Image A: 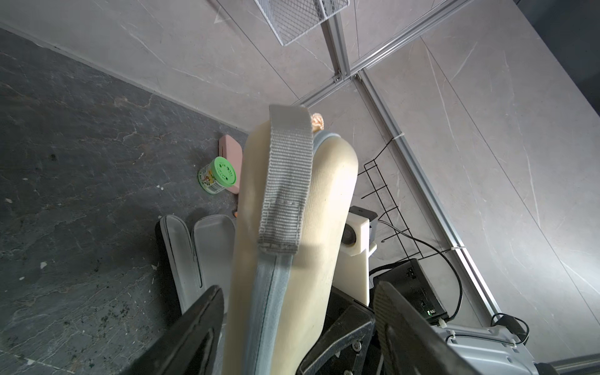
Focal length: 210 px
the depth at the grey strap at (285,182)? 89 mm
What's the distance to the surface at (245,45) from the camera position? 489 mm
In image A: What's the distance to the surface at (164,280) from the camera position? 311 mm
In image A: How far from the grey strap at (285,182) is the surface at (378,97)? 749 mm
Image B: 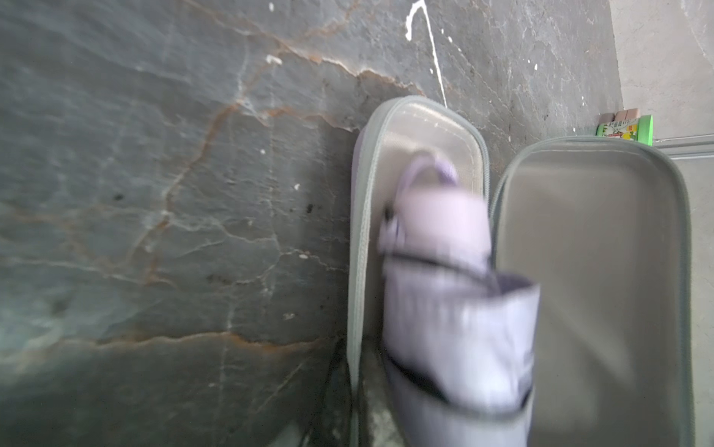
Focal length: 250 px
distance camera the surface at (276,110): 77 mm
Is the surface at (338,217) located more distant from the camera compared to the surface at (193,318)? Yes
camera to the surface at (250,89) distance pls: 72 mm
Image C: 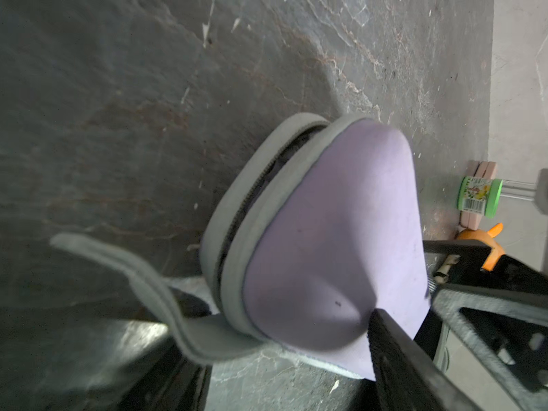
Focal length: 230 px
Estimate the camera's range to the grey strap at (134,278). 78 mm
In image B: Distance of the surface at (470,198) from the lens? 88 mm
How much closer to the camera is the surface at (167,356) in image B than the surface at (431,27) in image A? 633 mm
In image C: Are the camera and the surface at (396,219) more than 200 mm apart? No
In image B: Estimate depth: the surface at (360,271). 79 mm
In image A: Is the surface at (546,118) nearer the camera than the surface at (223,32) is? No
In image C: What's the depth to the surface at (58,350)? 70 mm
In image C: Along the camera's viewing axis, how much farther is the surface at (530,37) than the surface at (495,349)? 204 mm
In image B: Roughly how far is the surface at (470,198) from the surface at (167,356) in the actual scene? 99 mm
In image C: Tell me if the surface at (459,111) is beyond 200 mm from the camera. Yes
